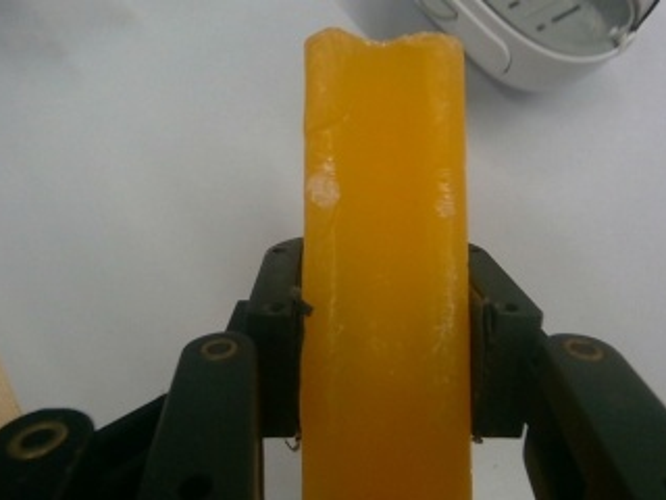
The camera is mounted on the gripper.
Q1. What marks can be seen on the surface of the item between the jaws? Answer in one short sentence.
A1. It has whitish scuffed patches.

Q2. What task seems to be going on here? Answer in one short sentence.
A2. A gripper is holding up an orange-yellow block.

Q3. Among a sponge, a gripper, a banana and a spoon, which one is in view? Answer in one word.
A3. Gripper

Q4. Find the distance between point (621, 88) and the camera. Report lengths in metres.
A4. Roughly 0.24 m from the viewpoint.

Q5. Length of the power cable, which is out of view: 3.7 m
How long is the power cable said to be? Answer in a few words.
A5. 3.7 m

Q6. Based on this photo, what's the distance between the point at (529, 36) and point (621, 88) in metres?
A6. Approximately 0.09 m.

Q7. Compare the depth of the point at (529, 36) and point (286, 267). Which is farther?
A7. The more distant is the point at (529, 36).

